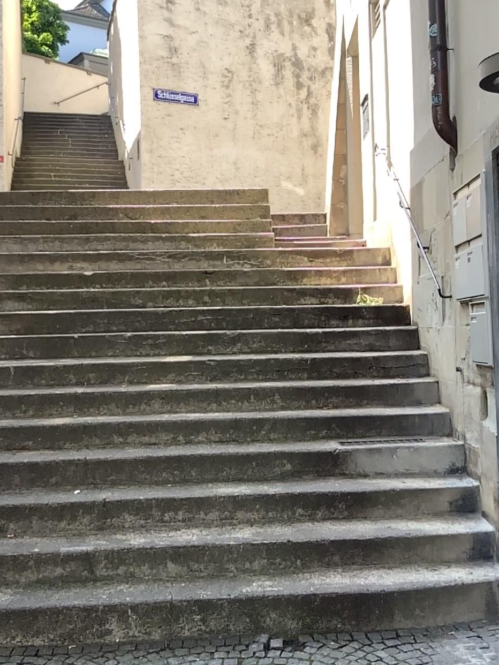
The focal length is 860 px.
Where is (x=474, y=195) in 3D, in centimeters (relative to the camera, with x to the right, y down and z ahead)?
(116, -71, 439)

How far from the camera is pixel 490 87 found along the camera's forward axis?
3.91 metres

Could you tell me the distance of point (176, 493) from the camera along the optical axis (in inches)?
181

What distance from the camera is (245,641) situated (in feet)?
12.3

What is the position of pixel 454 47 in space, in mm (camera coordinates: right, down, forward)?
(1132, -1576, 4680)

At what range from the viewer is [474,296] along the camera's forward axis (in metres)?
4.52

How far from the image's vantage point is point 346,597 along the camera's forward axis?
388cm

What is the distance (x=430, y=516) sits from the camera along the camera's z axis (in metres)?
4.36

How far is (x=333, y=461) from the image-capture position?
483 centimetres

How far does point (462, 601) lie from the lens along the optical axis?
394cm

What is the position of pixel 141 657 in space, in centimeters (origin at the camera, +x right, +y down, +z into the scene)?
(-45, 136, 362)

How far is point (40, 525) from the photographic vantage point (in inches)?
172
